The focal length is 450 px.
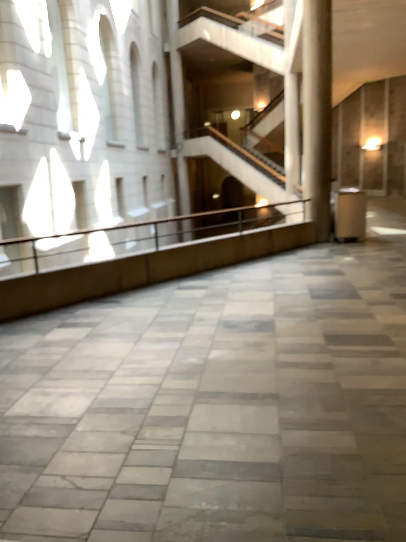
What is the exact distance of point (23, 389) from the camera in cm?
356

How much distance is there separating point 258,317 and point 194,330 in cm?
75

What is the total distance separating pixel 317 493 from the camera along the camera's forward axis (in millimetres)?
2297

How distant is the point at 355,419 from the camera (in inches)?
115

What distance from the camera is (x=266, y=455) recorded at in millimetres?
2615

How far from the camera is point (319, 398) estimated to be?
3.20m

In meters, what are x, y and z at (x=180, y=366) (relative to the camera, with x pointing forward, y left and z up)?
(3.86, 0.19, -0.86)

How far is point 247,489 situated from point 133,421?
99 centimetres

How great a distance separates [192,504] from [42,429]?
1.25 m

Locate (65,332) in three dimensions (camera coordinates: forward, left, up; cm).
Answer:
(480, 144, -71)

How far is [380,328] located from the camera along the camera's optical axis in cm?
450

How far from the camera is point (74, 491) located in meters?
2.40

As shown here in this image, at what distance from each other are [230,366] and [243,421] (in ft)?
2.79

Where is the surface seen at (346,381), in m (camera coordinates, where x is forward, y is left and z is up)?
(3.43, -1.09, -0.87)

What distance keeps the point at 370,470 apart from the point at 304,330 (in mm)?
2135

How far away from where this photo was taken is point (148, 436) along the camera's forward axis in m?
2.87

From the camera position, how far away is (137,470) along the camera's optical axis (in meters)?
2.55
